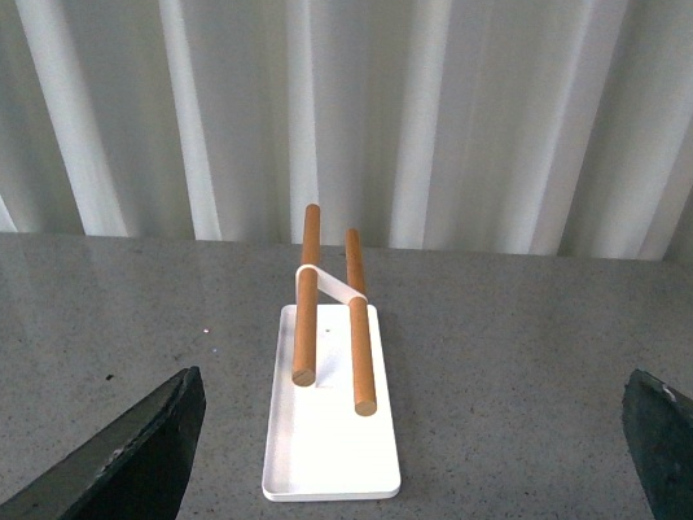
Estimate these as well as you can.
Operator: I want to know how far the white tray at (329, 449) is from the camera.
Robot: 0.417 meters
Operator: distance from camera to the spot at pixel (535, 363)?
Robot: 0.523 meters
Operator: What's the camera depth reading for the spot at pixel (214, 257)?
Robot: 0.699 meters
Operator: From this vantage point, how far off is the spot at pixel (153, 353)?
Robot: 0.522 meters
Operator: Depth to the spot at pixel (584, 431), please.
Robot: 0.442 meters
